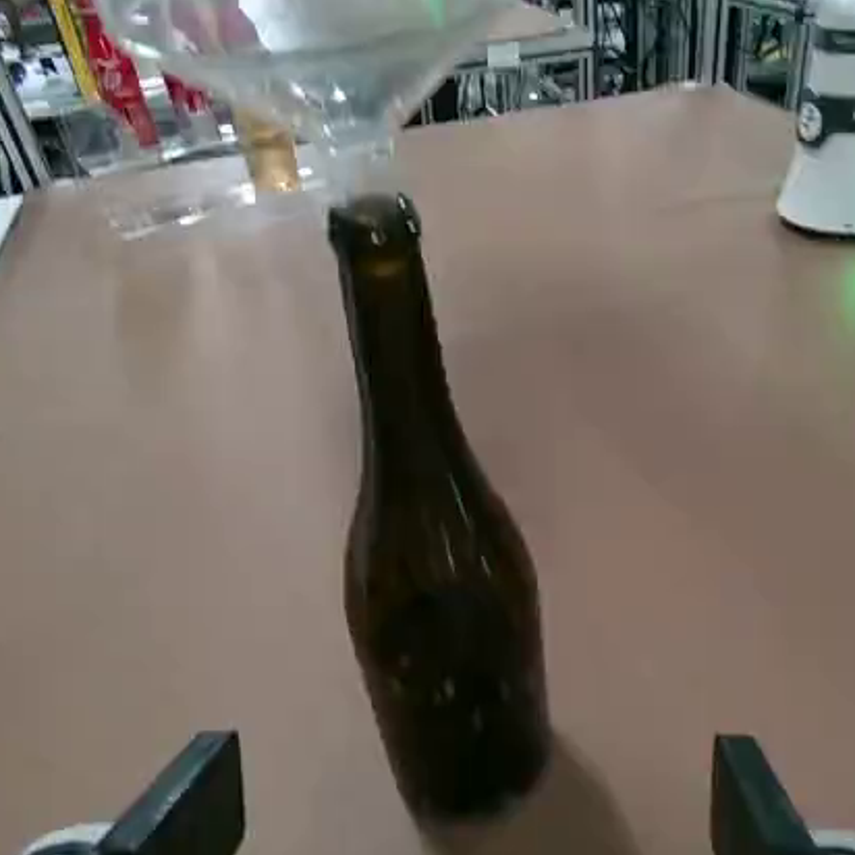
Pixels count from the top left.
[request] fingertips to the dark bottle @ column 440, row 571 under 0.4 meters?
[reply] yes
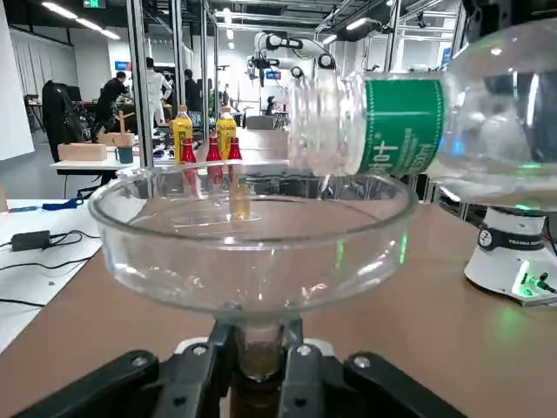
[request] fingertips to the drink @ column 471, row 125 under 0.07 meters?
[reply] no
